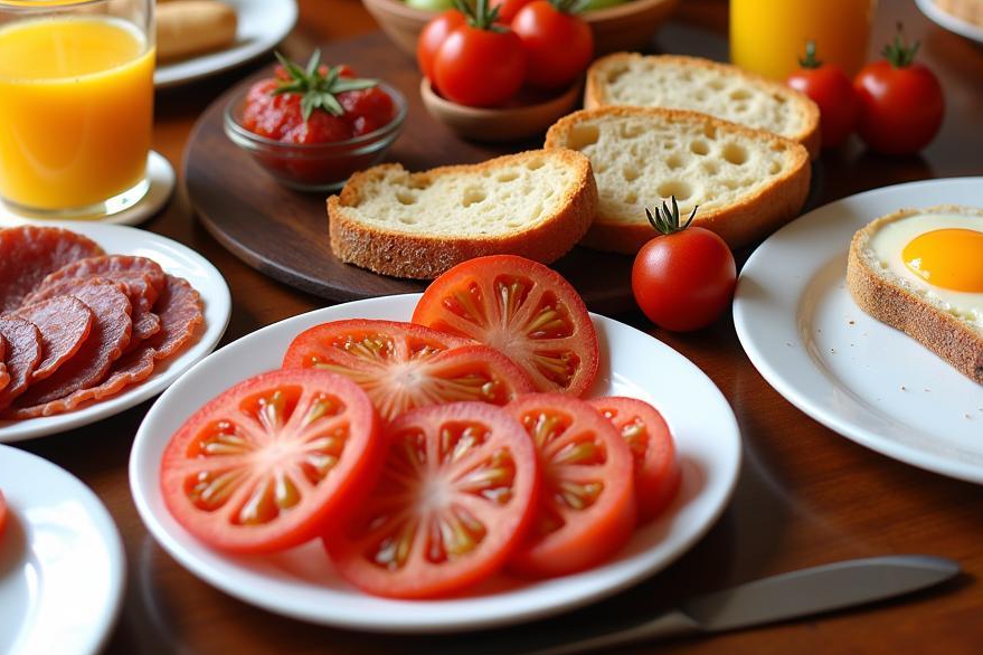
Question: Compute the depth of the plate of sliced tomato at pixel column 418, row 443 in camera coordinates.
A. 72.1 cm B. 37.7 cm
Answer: A.

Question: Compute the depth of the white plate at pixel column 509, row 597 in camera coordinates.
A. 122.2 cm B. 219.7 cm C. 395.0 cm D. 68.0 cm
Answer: D.

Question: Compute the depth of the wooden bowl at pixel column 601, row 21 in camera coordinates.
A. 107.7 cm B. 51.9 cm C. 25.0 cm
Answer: A.

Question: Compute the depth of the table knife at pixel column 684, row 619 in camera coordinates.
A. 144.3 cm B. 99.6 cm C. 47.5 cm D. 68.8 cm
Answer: D.

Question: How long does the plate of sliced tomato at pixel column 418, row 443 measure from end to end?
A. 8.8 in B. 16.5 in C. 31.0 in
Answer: A.

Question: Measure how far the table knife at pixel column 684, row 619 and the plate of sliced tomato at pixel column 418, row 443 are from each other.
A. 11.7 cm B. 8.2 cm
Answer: A.

